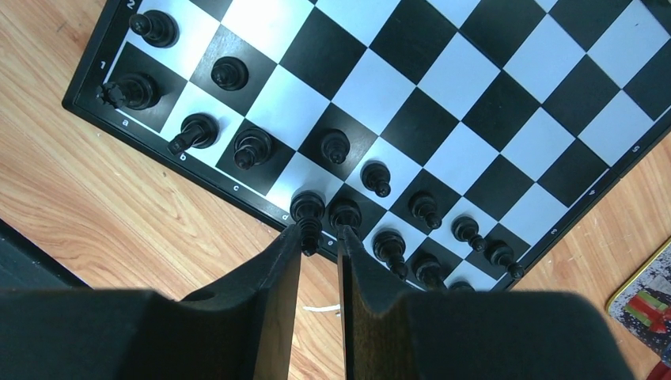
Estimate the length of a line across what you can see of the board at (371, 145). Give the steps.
Physical size ≈ 29.1 cm
Edges: (131, 145), (653, 145)
Size in pixels = 653 - 131 = 522 px
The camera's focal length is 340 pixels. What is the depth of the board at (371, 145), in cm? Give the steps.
Distance = focal length × physical size / size in pixels = 340 × 29.1 / 522 = 19.0 cm
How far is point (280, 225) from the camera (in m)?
0.196
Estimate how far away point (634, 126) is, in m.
0.191
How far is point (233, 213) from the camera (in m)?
0.210
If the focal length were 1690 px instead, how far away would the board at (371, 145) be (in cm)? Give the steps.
Distance = focal length × physical size / size in pixels = 1690 × 29.1 / 522 = 94.2 cm
